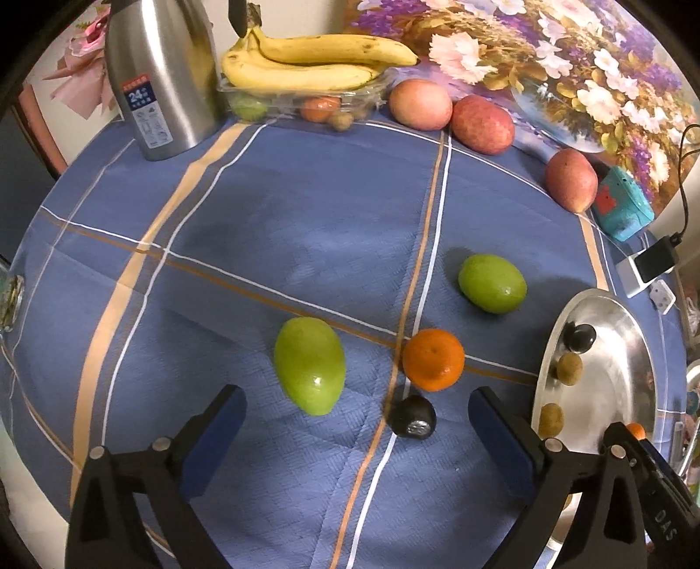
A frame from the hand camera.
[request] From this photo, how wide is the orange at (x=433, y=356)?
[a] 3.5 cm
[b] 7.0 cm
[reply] a
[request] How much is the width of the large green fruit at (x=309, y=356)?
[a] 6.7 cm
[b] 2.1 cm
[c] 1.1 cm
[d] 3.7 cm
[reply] d
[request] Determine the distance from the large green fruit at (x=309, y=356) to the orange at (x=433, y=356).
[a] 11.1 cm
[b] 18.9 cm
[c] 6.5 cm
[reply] c
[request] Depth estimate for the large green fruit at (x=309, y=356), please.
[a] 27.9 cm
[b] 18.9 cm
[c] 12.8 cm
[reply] c
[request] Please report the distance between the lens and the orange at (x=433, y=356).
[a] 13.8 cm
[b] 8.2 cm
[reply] a
